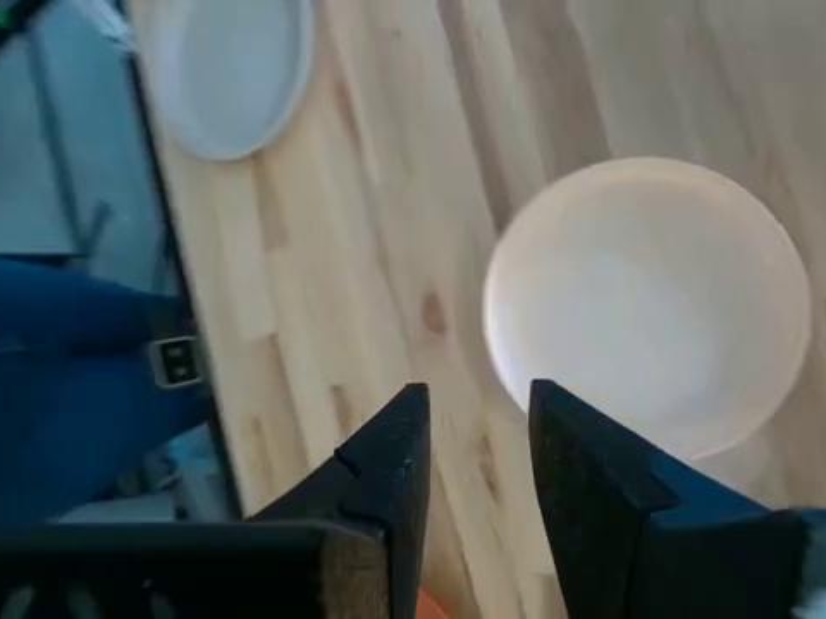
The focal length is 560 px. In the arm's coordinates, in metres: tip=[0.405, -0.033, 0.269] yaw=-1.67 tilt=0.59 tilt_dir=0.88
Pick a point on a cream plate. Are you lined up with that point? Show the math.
Cream plate: pixel (649, 310)
Where the gripper would land: (660, 325)
Error right in the picture ≈ -0.006 m
Error up in the picture ≈ 0.009 m
Picture right, in the arm's axes = (cos(yaw), sin(yaw)) = (cos(-1.67), sin(-1.67)) = (-0.099, -0.995)
Picture up, in the arm's axes = (-sin(yaw), cos(yaw)) = (0.995, -0.099)
Move = error right × picture right + error up × picture up = -0.006 × (-0.099, -0.995) + 0.009 × (0.995, -0.099) = (0.010, 0.005) m
Target = tip + move = (0.405, -0.033) + (0.010, 0.005) = (0.415, -0.028) m
Distance to move = √(0.010² + 0.005²) = 0.011 m
Lined up (within 0.02 m)? 0.011 < 0.02, so yes
